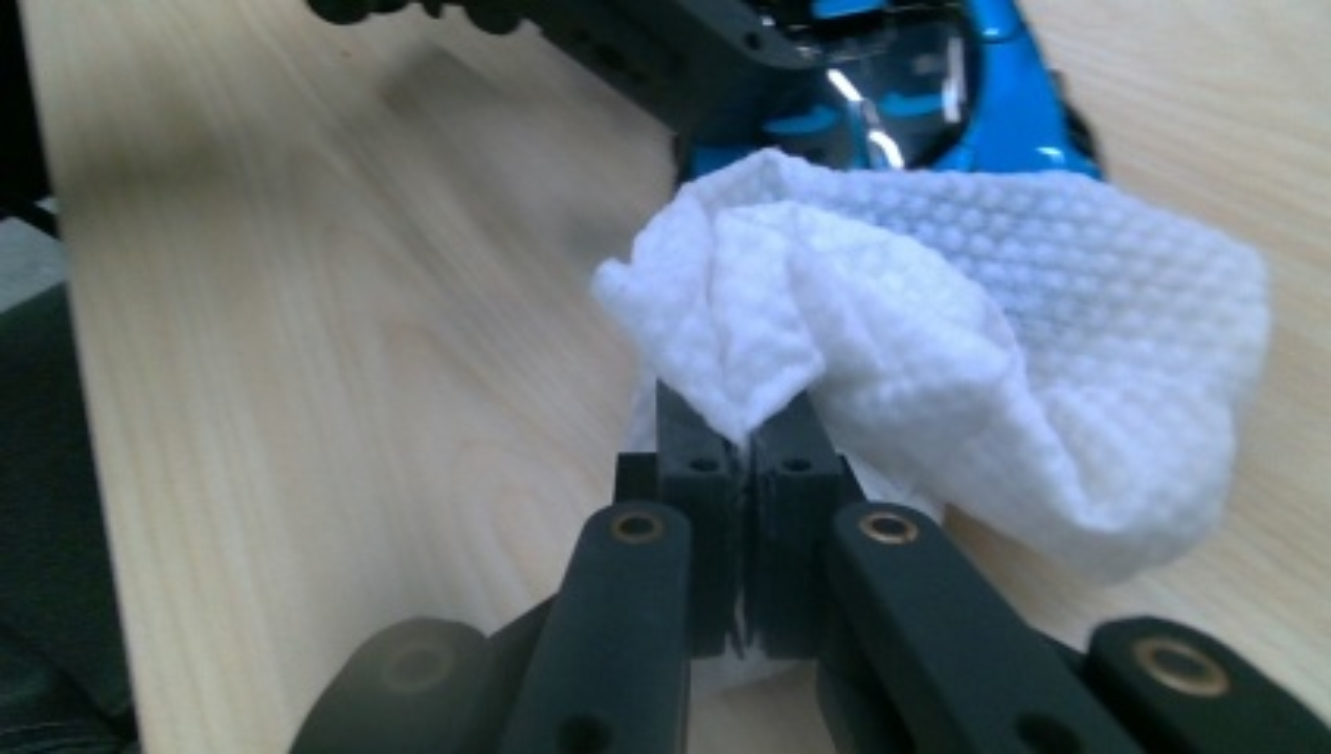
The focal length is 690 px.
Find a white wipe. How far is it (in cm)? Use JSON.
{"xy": [1015, 322], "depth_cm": 8.2}
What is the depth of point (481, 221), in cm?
16.3
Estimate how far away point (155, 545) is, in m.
0.138
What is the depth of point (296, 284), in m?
0.168
